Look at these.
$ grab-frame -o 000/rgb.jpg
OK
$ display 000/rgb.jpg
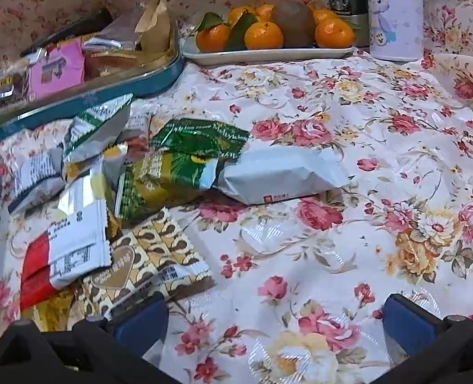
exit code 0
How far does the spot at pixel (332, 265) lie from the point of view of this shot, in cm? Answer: 16.0 centimetres
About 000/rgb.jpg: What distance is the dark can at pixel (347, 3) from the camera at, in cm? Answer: 34.9 centimetres
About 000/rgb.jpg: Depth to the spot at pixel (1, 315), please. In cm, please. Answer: 16.1 centimetres
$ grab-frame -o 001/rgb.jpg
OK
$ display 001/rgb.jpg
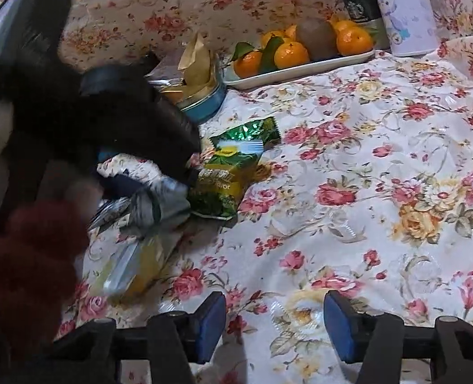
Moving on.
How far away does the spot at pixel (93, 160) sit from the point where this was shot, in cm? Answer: 17.1 centimetres
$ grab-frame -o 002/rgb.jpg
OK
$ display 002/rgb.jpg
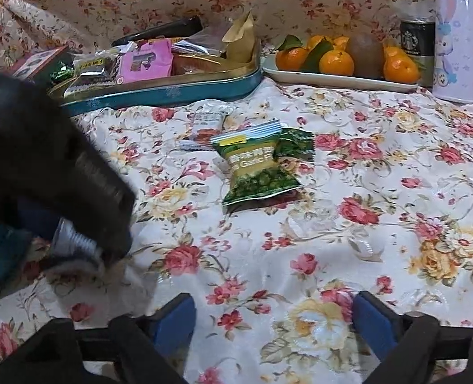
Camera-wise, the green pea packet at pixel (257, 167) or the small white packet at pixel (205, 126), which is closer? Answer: the green pea packet
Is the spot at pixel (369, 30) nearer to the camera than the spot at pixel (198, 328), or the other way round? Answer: the spot at pixel (198, 328)
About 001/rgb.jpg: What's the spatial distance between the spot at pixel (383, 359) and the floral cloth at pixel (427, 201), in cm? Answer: 14.9 centimetres
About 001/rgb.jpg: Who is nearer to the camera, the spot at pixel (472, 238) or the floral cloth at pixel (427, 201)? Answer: the spot at pixel (472, 238)
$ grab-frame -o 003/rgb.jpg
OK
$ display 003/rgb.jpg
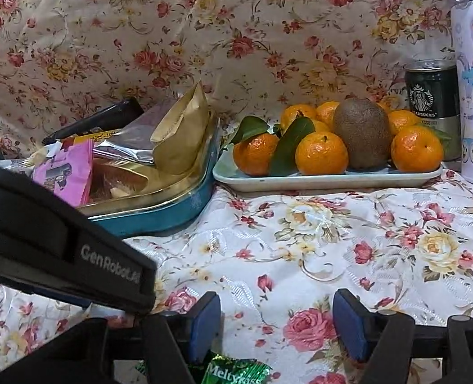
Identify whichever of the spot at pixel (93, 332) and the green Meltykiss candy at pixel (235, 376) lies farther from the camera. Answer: the green Meltykiss candy at pixel (235, 376)
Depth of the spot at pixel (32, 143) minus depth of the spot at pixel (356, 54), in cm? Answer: 12.0 centimetres
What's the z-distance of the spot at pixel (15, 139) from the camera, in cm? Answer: 41.6 centimetres
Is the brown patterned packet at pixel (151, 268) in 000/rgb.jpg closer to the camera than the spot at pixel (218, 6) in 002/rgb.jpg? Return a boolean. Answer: true
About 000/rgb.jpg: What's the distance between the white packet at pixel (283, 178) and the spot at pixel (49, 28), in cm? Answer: 45.6 centimetres
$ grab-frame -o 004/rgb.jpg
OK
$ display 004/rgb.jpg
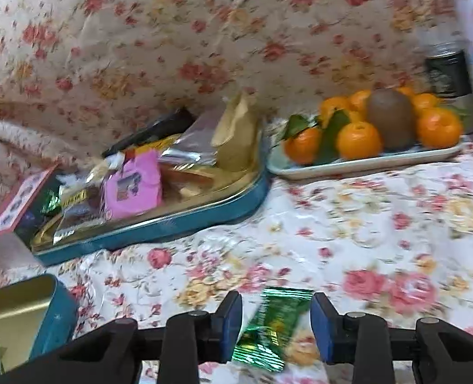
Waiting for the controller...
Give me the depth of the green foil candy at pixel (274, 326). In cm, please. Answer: 17.0 centimetres
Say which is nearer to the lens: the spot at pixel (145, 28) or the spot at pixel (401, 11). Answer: the spot at pixel (401, 11)
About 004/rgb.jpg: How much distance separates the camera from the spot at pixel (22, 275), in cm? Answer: 36.6 centimetres
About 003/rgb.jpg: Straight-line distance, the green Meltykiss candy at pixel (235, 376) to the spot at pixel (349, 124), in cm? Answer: 21.0 centimetres
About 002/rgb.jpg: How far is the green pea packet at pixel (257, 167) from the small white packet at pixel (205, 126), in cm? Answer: 9.2 centimetres
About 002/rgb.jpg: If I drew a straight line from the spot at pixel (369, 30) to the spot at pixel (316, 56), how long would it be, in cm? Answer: 13.9 centimetres
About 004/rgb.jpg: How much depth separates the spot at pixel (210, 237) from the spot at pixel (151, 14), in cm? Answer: 6.4 centimetres
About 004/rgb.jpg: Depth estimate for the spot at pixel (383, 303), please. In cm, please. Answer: 17.1 centimetres
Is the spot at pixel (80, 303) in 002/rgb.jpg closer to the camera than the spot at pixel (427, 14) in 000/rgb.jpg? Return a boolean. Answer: true
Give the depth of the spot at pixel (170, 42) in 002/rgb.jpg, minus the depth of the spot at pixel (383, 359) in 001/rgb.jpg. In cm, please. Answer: 32.6 centimetres
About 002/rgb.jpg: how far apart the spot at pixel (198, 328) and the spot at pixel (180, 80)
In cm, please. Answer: 27.6 centimetres
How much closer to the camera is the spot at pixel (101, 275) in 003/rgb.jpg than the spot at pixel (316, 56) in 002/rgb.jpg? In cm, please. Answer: 27.7 centimetres
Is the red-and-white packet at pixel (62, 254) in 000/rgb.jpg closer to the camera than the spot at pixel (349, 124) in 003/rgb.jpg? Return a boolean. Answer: true
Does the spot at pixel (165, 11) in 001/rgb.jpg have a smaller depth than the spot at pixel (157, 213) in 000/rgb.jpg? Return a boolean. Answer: false
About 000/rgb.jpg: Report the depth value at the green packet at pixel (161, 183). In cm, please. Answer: 19.0 centimetres
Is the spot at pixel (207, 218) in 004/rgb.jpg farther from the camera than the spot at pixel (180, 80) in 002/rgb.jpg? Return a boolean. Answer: false
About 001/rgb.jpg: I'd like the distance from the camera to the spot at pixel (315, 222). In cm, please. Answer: 20.1 centimetres
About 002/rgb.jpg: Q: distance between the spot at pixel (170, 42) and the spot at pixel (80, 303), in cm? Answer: 33.0 centimetres
